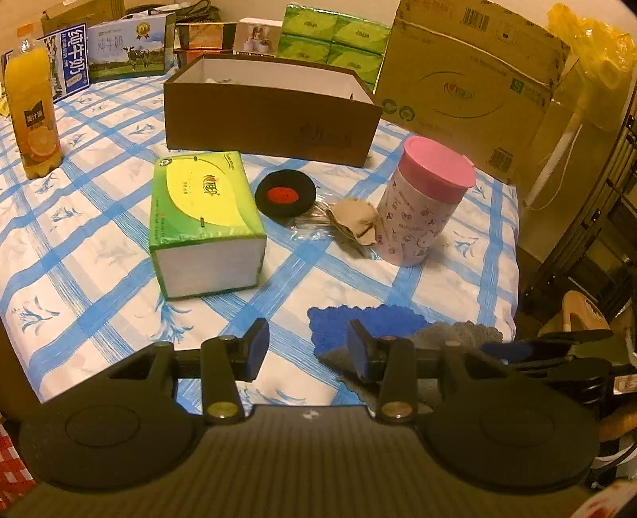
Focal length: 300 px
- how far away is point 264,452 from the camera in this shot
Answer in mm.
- approx. 47mm
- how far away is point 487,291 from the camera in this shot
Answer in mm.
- approx. 354mm
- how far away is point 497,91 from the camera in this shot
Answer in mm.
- approx. 487mm
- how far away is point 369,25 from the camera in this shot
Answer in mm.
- approx. 555mm
